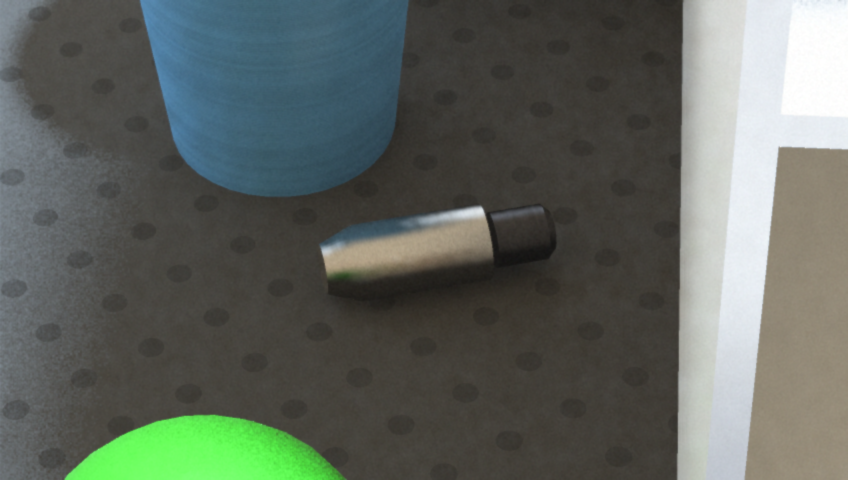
### Tell me the distance from the viewpoint to the plug at (x=432, y=250). Give it in metres. Roughly is fine. Format: JSON
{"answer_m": 0.55}

### Tell me the distance from the viewpoint to point (x=239, y=60). Give it in metres. Roughly is fine. Format: JSON
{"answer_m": 0.55}

### Tell me the distance from the viewpoint to point (x=556, y=409). Give it in metres. Roughly is fine. Format: JSON
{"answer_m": 0.54}

### Tell me the distance from the viewpoint to point (x=699, y=166). Give it in metres. Roughly is fine. Format: JSON
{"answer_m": 0.48}

